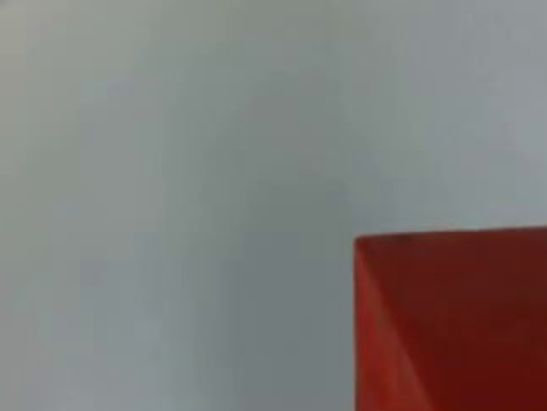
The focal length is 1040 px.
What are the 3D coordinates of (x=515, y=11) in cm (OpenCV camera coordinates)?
(10.5, -8.4, 46.3)

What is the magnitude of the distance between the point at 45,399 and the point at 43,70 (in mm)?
144

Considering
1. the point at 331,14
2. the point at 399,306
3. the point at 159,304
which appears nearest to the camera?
the point at 399,306

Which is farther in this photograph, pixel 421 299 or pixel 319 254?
pixel 319 254

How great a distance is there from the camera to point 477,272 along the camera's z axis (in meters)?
0.116

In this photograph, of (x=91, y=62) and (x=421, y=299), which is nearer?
(x=421, y=299)

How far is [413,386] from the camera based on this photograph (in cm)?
9.7

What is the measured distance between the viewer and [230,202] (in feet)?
1.420

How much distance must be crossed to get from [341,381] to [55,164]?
0.150 metres

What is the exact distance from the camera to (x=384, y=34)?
0.459 m

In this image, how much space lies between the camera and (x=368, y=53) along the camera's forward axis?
17.94 inches

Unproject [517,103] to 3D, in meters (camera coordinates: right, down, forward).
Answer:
(0.103, -0.043, 0.449)

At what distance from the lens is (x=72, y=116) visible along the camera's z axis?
17.47 inches

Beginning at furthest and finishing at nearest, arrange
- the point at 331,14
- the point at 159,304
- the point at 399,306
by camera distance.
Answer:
the point at 331,14, the point at 159,304, the point at 399,306

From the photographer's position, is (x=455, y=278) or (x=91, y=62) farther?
(x=91, y=62)

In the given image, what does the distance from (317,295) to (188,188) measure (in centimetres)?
7.1

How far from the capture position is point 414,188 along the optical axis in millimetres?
436

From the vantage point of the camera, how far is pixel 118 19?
18.07 inches

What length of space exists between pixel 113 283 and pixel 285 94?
110mm

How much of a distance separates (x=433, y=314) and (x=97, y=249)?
33.1cm

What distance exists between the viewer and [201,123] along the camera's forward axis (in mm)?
444

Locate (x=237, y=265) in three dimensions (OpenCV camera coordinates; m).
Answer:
(-0.015, 0.024, 0.424)

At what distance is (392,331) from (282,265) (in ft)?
1.047
